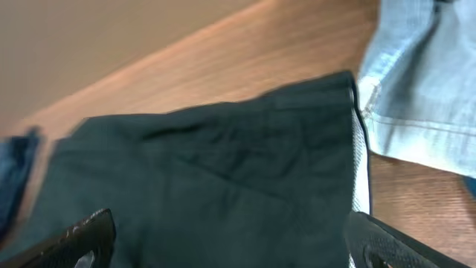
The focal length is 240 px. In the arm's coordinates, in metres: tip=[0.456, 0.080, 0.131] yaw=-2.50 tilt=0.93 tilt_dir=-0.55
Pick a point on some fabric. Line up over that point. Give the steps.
Fabric: at (417, 77)
Spot straight below the gripper: (301, 231)
Gap right in the image ≈ 0.107 m
Gap up in the image ≈ 0.116 m
Image right, in the arm's axes = (cos(yaw), sin(yaw)) = (cos(-2.50), sin(-2.50)) = (-0.801, -0.598)
Image up, in the arm's axes = (-sin(yaw), cos(yaw)) = (0.598, -0.801)
Move = gap right × image right + gap up × image up = 0.107 × (-0.801, -0.598) + 0.116 × (0.598, -0.801) = (-0.016, -0.157) m
Target = tip + move = (0.456, 0.080) + (-0.016, -0.157) = (0.440, -0.077) m
Distance to move = √((-0.016)² + (-0.157)²) = 0.158 m
Lined up before the move (within 0.02 m)? 0.158 ≥ 0.02, so no
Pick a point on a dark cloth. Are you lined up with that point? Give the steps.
Dark cloth: at (220, 178)
Spot straight below the gripper: (301, 231)
Gap right in the image ≈ -0.072 m
Gap up in the image ≈ 0.049 m
Image right, in the arm's axes = (cos(yaw), sin(yaw)) = (cos(-2.50), sin(-2.50)) = (-0.801, -0.598)
Image up, in the arm's axes = (-sin(yaw), cos(yaw)) = (0.598, -0.801)
Move = gap right × image right + gap up × image up = -0.072 × (-0.801, -0.598) + 0.049 × (0.598, -0.801) = (0.087, 0.004) m
Target = tip + move = (0.456, 0.080) + (0.087, 0.004) = (0.543, 0.084) m
Distance to move = √(0.087² + 0.004²) = 0.087 m
Lined up (within 0.02 m)? 0.087 ≥ 0.02, so no
